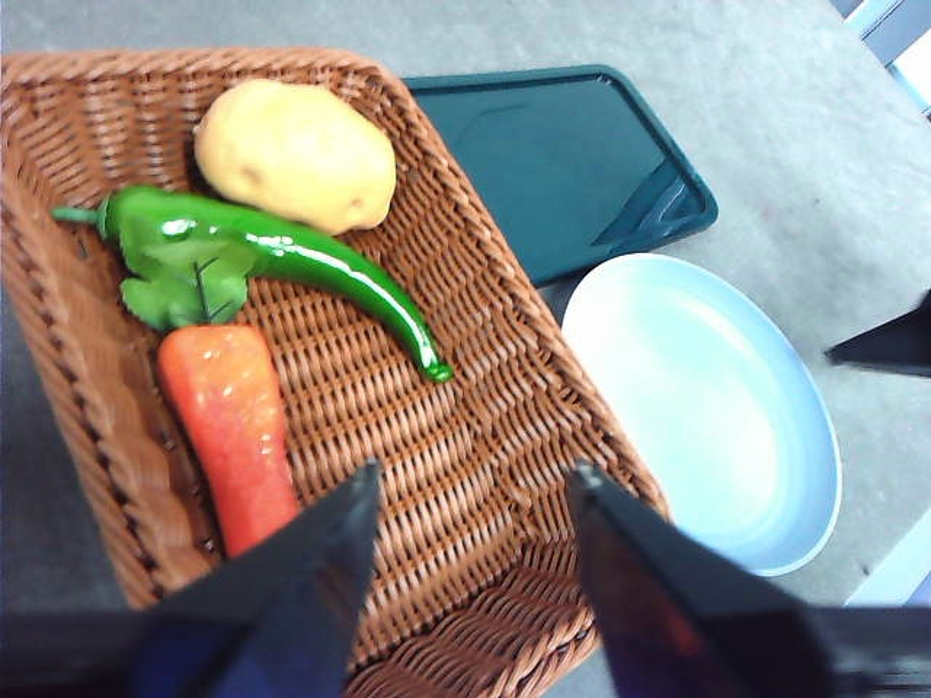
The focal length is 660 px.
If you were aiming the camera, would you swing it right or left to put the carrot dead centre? left
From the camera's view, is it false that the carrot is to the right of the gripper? yes
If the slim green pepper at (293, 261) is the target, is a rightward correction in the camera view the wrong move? yes
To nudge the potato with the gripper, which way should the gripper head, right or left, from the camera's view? left
